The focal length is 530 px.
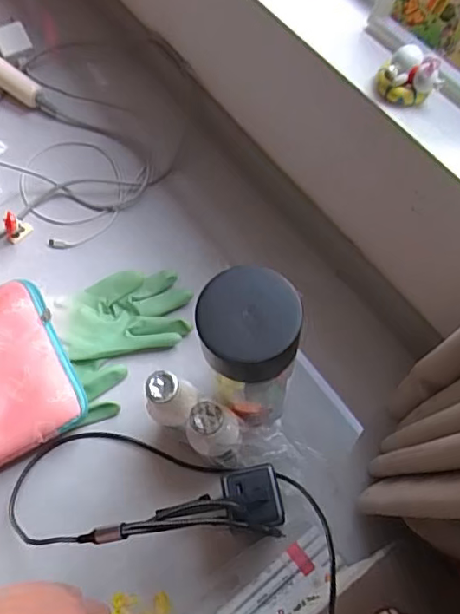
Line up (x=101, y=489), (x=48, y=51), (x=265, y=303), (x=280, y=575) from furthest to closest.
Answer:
1. (x=48, y=51)
2. (x=101, y=489)
3. (x=280, y=575)
4. (x=265, y=303)

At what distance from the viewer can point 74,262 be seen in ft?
2.349

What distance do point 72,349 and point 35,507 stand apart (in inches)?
7.06

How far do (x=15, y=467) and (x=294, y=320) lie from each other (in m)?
0.388

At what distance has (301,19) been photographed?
2.344 ft

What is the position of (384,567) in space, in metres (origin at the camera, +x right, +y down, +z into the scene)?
(0.142, 0.239, 0.477)

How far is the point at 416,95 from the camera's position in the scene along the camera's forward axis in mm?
451

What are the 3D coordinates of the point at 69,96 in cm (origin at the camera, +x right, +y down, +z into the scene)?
(-24.5, -32.2, 82.2)

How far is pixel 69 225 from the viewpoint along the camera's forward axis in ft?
2.406

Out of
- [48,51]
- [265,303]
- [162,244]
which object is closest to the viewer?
[265,303]

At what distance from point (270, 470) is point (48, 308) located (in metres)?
0.360

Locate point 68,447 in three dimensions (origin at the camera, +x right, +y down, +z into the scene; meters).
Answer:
(-0.184, 0.161, 0.607)

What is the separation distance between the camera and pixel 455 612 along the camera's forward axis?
0.428m

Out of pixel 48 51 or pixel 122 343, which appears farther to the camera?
pixel 48 51

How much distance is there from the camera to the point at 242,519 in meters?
0.435

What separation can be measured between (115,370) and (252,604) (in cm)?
29.3

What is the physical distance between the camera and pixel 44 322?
2.087 ft

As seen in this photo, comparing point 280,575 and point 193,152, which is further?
point 193,152

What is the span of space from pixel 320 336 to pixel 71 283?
1.112 ft

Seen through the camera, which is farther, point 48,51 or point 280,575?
point 48,51

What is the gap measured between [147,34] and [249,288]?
1.739ft

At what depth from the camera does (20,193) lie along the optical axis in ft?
2.479

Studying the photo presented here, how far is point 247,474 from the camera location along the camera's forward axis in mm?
469
